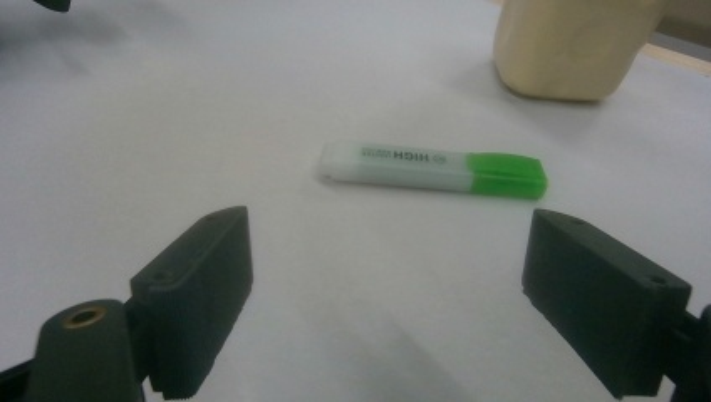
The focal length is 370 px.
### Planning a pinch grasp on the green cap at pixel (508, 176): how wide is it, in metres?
About 0.023 m

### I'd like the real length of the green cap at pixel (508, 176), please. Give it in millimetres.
About 39 mm

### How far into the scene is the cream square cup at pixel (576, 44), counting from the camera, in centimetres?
About 23.2 cm

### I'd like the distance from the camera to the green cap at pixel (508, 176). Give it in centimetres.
About 19.2 cm

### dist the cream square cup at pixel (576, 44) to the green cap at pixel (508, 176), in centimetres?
About 11.3 cm

